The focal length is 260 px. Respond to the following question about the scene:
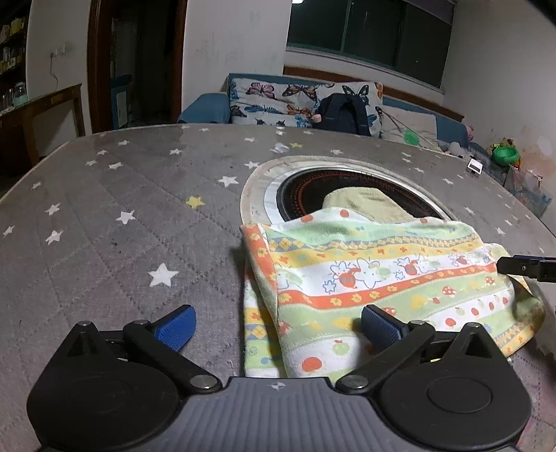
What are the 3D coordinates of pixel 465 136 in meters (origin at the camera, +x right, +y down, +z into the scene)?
(1.840, -1.069, 1.885)

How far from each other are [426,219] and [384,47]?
2873 mm

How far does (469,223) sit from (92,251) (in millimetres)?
468

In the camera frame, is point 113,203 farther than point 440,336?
Yes

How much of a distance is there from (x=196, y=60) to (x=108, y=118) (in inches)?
39.79

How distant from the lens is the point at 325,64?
6.300 ft

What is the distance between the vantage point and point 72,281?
0.16 metres

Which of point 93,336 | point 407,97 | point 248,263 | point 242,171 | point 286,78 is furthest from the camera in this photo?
point 407,97

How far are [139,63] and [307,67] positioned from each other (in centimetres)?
255.7

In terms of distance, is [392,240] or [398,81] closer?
[392,240]

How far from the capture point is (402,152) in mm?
522

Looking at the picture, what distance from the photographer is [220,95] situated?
1470mm

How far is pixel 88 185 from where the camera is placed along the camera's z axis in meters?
0.27

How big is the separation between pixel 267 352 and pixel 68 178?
1.242 ft

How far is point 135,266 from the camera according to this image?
18.2cm

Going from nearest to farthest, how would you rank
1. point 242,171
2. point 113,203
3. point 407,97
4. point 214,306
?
point 214,306 < point 113,203 < point 242,171 < point 407,97

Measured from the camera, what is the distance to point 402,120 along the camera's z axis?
167.1 centimetres

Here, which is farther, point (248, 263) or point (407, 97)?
point (407, 97)

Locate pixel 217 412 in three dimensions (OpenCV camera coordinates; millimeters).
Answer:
(-14, 39, 49)

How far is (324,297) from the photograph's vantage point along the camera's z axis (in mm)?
164

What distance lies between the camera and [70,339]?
2.67 inches

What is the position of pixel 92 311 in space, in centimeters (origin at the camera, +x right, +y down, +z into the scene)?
(-13.1, 4.7, 14.2)

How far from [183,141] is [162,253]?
0.29 meters
